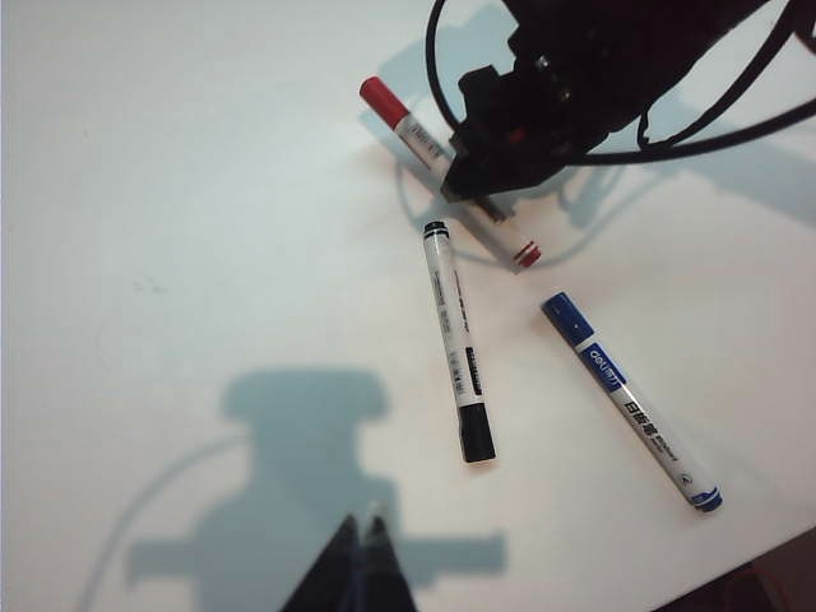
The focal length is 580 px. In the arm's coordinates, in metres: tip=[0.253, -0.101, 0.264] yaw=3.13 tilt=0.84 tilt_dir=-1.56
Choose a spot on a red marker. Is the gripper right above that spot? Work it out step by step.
Red marker: at (398, 123)
Going straight down, the gripper lands at: (408, 516)
Gap right in the image ≈ -0.012 m
Gap up in the image ≈ 0.218 m
Image right, in the arm's axes = (cos(yaw), sin(yaw)) = (cos(3.13), sin(3.13)) = (-1.000, 0.012)
Image up, in the arm's axes = (-sin(yaw), cos(yaw)) = (-0.012, -1.000)
Move = gap right × image right + gap up × image up = -0.012 × (-1.000, 0.012) + 0.218 × (-0.012, -1.000) = (0.009, -0.218) m
New position = tip + move = (0.253, -0.101) + (0.009, -0.218) = (0.262, -0.319) m
Distance to move = √(0.009² + (-0.218)²) = 0.218 m
Lined up (within 0.02 m)? 0.218 ≥ 0.02, so no
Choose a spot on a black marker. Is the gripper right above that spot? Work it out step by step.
Black marker: at (454, 338)
Going straight down, the gripper lands at: (408, 516)
Gap right in the image ≈ 0.024 m
Gap up in the image ≈ 0.099 m
Image right, in the arm's axes = (cos(yaw), sin(yaw)) = (cos(3.13), sin(3.13)) = (-1.000, 0.012)
Image up, in the arm's axes = (-sin(yaw), cos(yaw)) = (-0.012, -1.000)
Move = gap right × image right + gap up × image up = 0.024 × (-1.000, 0.012) + 0.099 × (-0.012, -1.000) = (-0.025, -0.099) m
New position = tip + move = (0.253, -0.101) + (-0.025, -0.099) = (0.228, -0.200) m
Distance to move = √((-0.025)² + (-0.099)²) = 0.102 m
Lined up (within 0.02 m)? 0.102 ≥ 0.02, so no
